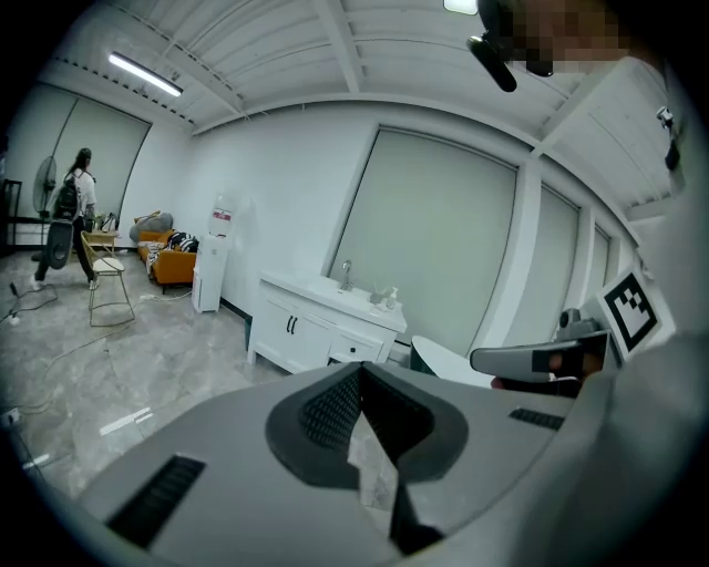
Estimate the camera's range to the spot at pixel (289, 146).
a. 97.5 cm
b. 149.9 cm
b.

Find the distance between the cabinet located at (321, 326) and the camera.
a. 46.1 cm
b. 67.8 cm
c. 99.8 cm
c.

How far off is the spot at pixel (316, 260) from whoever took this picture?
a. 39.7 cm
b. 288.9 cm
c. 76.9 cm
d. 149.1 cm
d.

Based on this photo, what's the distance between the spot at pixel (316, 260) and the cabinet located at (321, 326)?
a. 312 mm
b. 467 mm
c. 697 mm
c.

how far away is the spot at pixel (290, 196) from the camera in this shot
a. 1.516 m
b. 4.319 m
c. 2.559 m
a.

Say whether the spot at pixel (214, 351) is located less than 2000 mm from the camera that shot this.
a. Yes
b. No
a.

